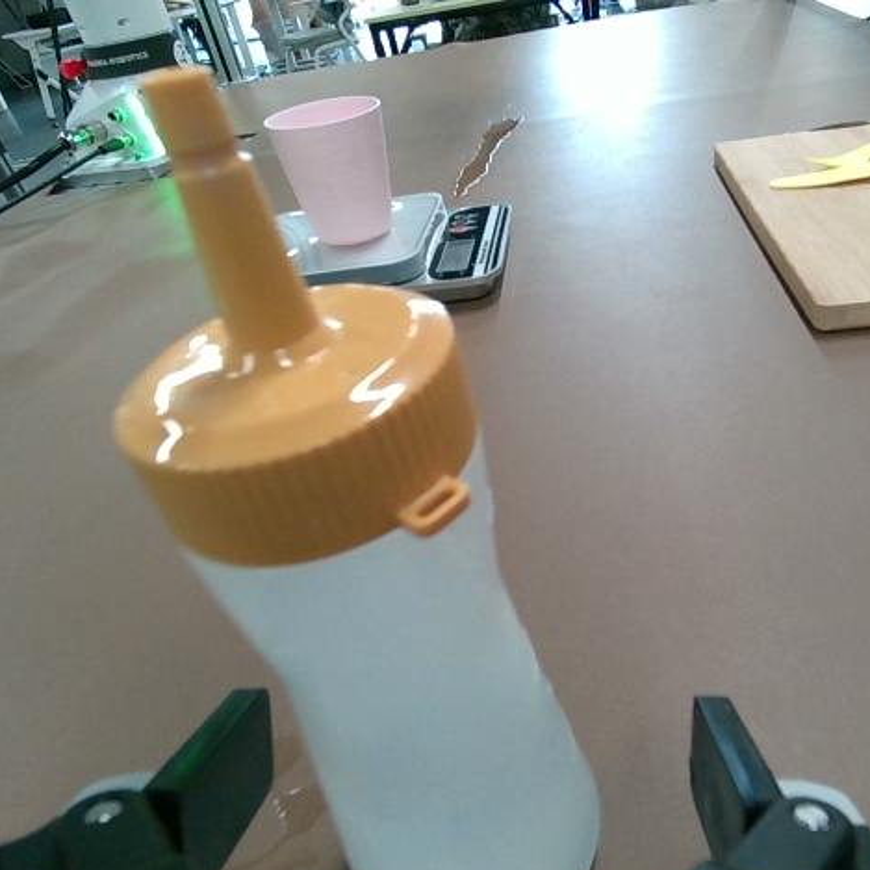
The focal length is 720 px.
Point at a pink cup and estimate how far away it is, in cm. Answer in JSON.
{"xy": [331, 140], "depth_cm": 45.1}
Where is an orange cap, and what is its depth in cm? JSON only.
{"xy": [301, 427], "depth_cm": 9.1}
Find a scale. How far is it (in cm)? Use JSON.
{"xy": [442, 251], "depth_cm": 52.0}
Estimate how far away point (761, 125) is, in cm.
72.6
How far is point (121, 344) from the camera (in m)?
0.518
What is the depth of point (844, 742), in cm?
21.1
